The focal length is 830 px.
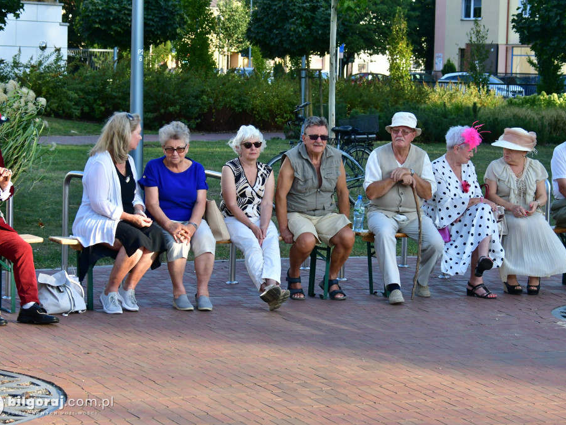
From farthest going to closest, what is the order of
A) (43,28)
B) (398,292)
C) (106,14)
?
(43,28) > (106,14) > (398,292)

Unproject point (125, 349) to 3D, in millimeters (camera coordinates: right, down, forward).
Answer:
(-995, 868, 5260)

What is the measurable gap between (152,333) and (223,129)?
17.8 metres

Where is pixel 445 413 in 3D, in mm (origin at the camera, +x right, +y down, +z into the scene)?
(843, 1041, 4301)

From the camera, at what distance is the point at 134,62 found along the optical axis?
8.48 meters

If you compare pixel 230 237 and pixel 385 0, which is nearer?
pixel 230 237

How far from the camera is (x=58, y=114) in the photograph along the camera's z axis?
22824 millimetres

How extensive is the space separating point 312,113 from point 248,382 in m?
15.9

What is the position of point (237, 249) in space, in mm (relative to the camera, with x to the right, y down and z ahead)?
(-484, 395, 8856)

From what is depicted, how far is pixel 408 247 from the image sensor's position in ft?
31.2

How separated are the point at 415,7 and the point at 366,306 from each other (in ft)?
158

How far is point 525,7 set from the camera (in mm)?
23094

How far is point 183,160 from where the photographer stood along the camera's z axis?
6719 mm

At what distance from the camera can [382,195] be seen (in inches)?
284

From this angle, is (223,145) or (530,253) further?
(223,145)

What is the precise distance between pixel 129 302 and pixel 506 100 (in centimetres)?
2370

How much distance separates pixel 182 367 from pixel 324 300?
85.4 inches

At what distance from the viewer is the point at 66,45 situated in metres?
27.0

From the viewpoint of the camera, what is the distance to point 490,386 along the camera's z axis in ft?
15.6

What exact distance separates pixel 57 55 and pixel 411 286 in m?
18.7

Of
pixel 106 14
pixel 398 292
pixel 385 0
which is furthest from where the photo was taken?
pixel 385 0

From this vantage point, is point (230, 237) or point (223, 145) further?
point (223, 145)

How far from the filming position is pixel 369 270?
7177mm
